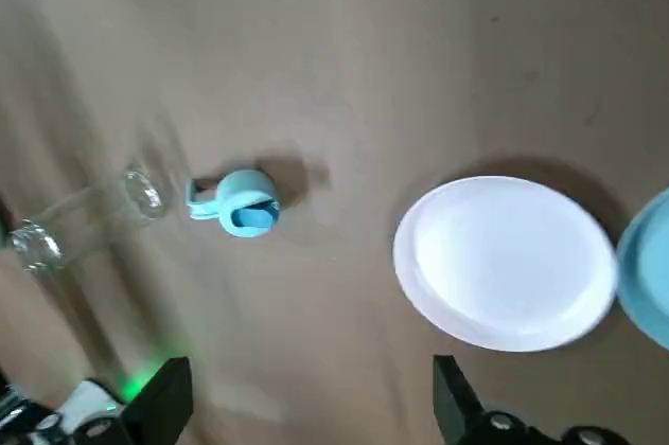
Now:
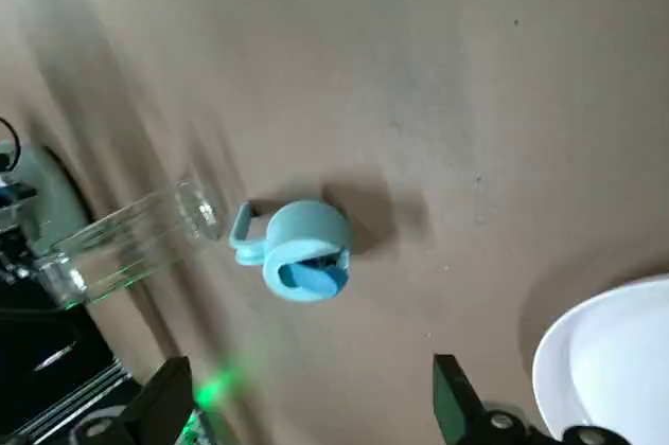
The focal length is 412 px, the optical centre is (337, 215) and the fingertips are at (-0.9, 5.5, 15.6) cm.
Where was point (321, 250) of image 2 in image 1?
[261, 197]
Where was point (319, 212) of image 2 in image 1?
[256, 175]
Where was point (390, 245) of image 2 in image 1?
[305, 198]
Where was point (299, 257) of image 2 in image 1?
[246, 203]
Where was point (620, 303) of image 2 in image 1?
[447, 197]
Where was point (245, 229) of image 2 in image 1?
[194, 198]
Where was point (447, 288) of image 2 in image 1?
[344, 220]
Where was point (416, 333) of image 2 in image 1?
[325, 257]
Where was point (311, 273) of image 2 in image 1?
[254, 213]
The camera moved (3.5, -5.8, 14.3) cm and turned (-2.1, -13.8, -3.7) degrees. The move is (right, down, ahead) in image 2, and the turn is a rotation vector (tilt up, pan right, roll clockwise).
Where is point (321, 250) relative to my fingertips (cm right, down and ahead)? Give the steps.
Same point in image 1: (261, 197)
Lens distortion: small
With the camera's turn undone = (261, 197) rotated by (2.1, 13.8, 3.7) degrees = (363, 181)
Shift in y = 181 − 250 = -69 px
Pixels from centre = 181 − 215 = -34 px
Depth = (focal length × move down − pixels from centre × move ahead) ÷ shift = (412 × (-5.8) − (-34) × 14.3) ÷ (-69) = (-2389.6 − (-486.2)) ÷ (-69) = -1903.4 ÷ (-69) = 27.6 cm
Right of the camera = (x − centre x) × depth ÷ focal length = (321 − 337) × 27.6 ÷ 412 = -1.1 cm
Down from the camera = (y − centre y) × depth ÷ focal length = (250 − 215) × 27.6 ÷ 412 = 2.3 cm
Offset = (right, down, depth) − fingertips = (-1.1, 2.3, 27.6) − (-0.9, 5.5, 15.6) = (-0.2, -3.2, 12.0) cm
Between the fingers? no
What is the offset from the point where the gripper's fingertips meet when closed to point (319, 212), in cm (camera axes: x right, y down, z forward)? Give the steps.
Same point in image 1: (256, 175)
Lens distortion: small
With the camera's turn undone = (256, 175) rotated by (2.1, 13.8, 3.7) degrees = (359, 159)
Shift in y = 159 − 212 = -53 px
Pixels from centre = 159 − 215 = -56 px
Depth = (focal length × move down − pixels from centre × move ahead) ÷ shift = (412 × (-5.8) − (-56) × 14.3) ÷ (-53) = (-2389.6 − (-800.8)) ÷ (-53) = -1588.8 ÷ (-53) = 30.0 cm
Right of the camera = (x − centre x) × depth ÷ focal length = (319 − 337) × 30.0 ÷ 412 = -1.3 cm
Down from the camera = (y − centre y) × depth ÷ focal length = (212 − 215) × 30.0 ÷ 412 = -0.2 cm
Offset = (right, down, depth) − fingertips = (-1.3, -0.2, 30.0) − (-0.9, 5.5, 15.6) = (-0.4, -5.7, 14.4) cm
Between the fingers? no
